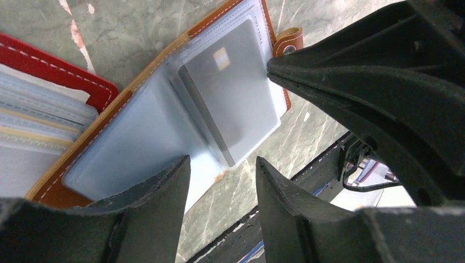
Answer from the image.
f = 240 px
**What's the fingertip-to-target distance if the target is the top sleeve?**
0.058m

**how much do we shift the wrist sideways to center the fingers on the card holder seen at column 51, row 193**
left 0.057m

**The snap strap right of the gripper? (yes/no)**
yes

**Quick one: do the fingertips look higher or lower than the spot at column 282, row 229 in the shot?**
higher

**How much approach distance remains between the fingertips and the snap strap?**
0.069m

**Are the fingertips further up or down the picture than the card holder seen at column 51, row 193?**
up

